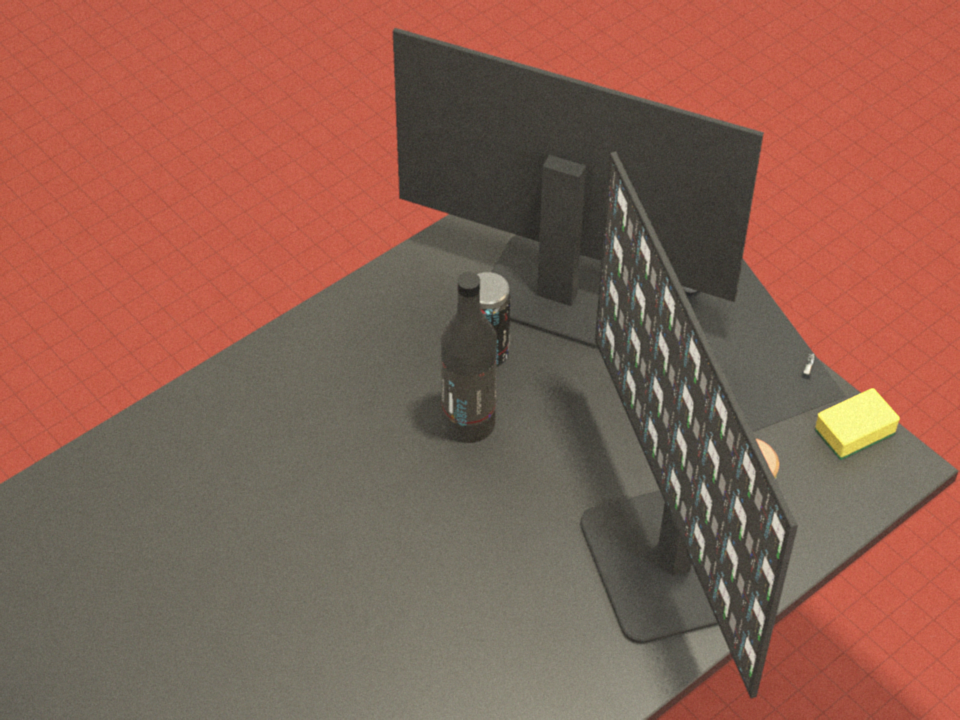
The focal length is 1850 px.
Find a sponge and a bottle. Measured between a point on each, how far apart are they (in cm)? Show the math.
Sponge: at (856, 424), depth: about 259.1 cm
Bottle: at (468, 367), depth: about 248.5 cm
Gap across the image: about 54.9 cm
Depth gap = 259.1 - 248.5 = 10.6 cm
Straight-line distance = sqrt(gap across the image^2 + depth gap^2) = sqrt(54.9^2 + 10.6^2) = 55.9 cm
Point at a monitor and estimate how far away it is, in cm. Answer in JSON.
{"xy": [685, 460], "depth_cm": 225.0}
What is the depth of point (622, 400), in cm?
248.1
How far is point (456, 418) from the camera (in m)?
2.577
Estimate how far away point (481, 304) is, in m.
2.596
